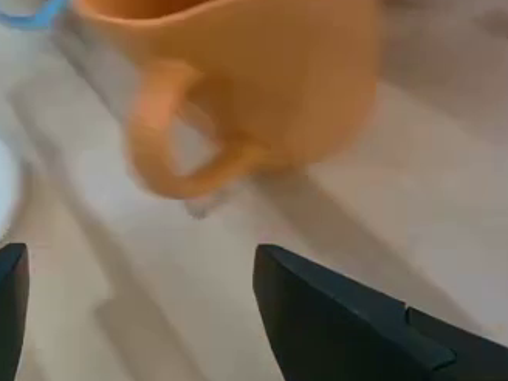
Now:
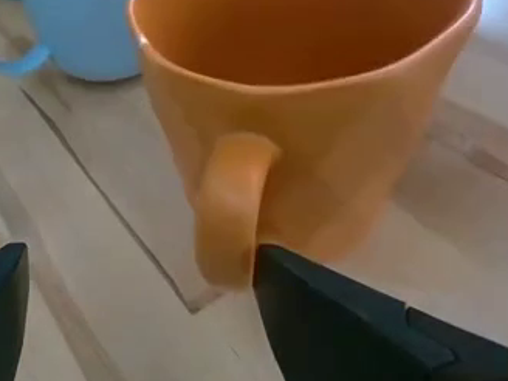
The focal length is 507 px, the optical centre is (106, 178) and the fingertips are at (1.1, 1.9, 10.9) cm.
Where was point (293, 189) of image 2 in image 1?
[237, 101]
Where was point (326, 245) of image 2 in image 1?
[314, 142]
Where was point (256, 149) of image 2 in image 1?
[173, 76]
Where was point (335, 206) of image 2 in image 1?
[292, 109]
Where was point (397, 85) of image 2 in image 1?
out of view
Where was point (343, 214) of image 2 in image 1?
[306, 113]
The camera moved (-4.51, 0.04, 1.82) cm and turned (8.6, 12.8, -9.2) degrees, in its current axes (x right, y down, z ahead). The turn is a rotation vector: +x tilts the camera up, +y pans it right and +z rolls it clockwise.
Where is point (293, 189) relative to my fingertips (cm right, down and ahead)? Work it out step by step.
Same point in image 1: (237, 101)
Lens distortion: small
With the camera's turn undone = (237, 101) rotated by (-8.6, -12.8, 9.2) degrees = (125, 191)
Shift in x = 125 − 293 = -168 px
Pixels from centre = 125 − 106 = 19 px
Depth = (focal length × move right − pixels from centre × move ahead) ÷ shift = (507 × (-4.51) − 19 × 1.82) ÷ (-168) = (-2286.57 − 34.58) ÷ (-168) = -2321.15 ÷ (-168) = 13.8 cm
Right of the camera = (x − centre x) × depth ÷ focal length = (293 − 106) × 13.8 ÷ 507 = 5.1 cm
Down from the camera = (y − centre y) × depth ÷ focal length = (189 − 178) × 13.8 ÷ 507 = 0.3 cm
Offset = (right, down, depth) − fingertips = (5.1, 0.3, 13.8) − (1.1, 1.9, 10.9) = (4.0, -1.6, 2.9) cm
If I closed now, would that point be between the fingertips? no
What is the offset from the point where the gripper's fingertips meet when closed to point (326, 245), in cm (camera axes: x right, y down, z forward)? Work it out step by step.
Same point in image 1: (314, 142)
Lens distortion: small
With the camera's turn undone = (314, 142) rotated by (-8.6, -12.8, 9.2) degrees = (189, 241)
Shift in x = 189 − 326 = -137 px
Pixels from centre = 189 − 106 = 83 px
Depth = (focal length × move right − pixels from centre × move ahead) ÷ shift = (507 × (-4.51) − 83 × 1.82) ÷ (-137) = (-2286.57 − 151.06) ÷ (-137) = -2437.63 ÷ (-137) = 17.8 cm
Right of the camera = (x − centre x) × depth ÷ focal length = (326 − 106) × 17.8 ÷ 507 = 7.7 cm
Down from the camera = (y − centre y) × depth ÷ focal length = (245 − 178) × 17.8 ÷ 507 = 2.4 cm
Offset = (right, down, depth) − fingertips = (7.7, 2.4, 17.8) − (1.1, 1.9, 10.9) = (6.6, 0.5, 6.9) cm
If I closed now, would that point be between the fingertips? no
